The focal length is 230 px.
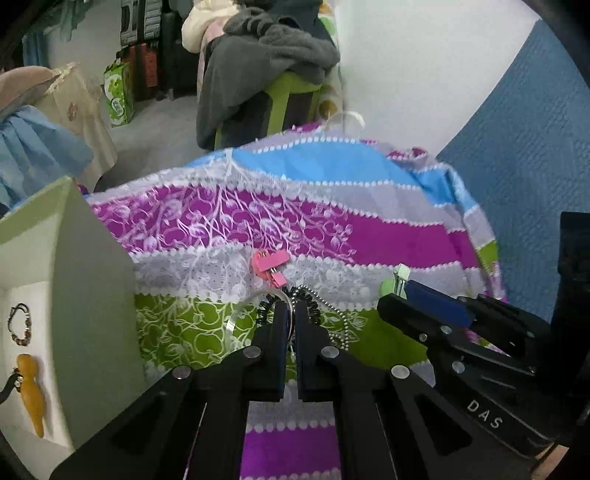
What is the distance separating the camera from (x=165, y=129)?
91.8 cm

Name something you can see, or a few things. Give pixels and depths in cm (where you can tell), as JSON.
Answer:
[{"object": "green bag", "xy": [120, 92]}, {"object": "white open box", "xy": [66, 295]}, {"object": "silver bead chain", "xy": [346, 330]}, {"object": "pink hair clip", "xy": [269, 267], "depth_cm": 19.0}, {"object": "beaded bracelet", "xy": [20, 325]}, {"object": "yellow pendant", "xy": [31, 391]}]

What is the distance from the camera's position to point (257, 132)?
25.26 inches

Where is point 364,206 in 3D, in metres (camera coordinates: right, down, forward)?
(0.090, -0.050, 0.261)

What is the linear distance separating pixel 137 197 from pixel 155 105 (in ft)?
4.482

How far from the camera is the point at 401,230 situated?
262 mm

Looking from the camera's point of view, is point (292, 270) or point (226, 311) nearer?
point (226, 311)

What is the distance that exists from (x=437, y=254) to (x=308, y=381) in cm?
26.9

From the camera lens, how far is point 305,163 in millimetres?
276

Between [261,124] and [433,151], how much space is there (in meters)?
0.474

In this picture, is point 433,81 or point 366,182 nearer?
point 366,182

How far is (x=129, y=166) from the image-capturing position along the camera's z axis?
2.472 feet

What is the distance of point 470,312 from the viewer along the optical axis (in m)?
0.113

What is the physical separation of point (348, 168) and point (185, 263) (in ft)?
0.746

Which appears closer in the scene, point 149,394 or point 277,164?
point 149,394

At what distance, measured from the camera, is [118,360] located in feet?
0.314

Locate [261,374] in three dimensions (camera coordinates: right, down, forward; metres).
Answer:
(-0.010, 0.045, 0.071)

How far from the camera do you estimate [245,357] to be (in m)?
0.076
